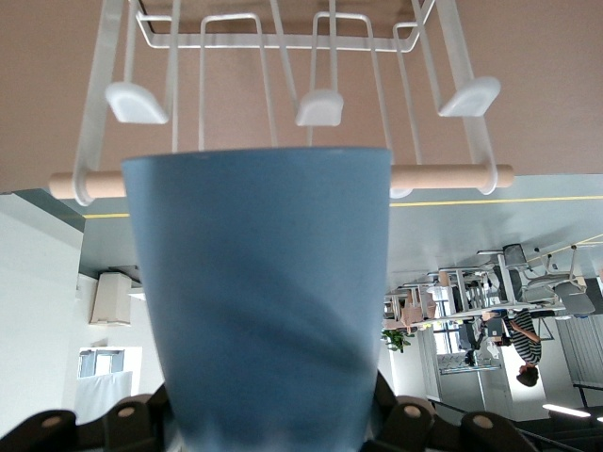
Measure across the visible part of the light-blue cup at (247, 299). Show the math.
Actual size ≈ 6.7 cm
Edges: (147, 299), (382, 299)
Size in the image = 382 - 147 = 235 px
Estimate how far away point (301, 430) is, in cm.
9.7
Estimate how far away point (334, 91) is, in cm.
15.7
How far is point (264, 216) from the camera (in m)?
0.09
